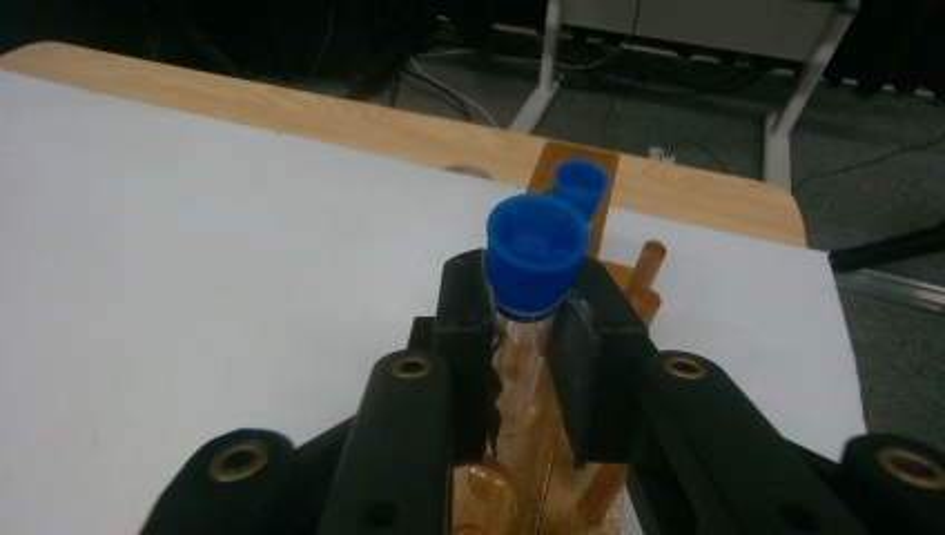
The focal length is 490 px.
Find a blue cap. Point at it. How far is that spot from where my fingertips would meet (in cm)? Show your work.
Where the fingertips would meet: pixel (510, 295), depth ≈ 11.2 cm
Blue cap: pixel (536, 228), depth ≈ 7.2 cm
Ahead = object depth - fingertip depth = 7.2 - 11.2 = -4.0 cm
Right of the fingertips ≈ 0.1 cm
Down from the fingertips ≈ -1.2 cm
Total distance = √(ahead² + right² + down²) = √((-4.0)² + 0.1² + (-1.2)²) = 4.2 cm
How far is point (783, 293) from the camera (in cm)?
27.7
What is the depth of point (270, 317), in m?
0.264
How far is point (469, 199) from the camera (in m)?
0.335
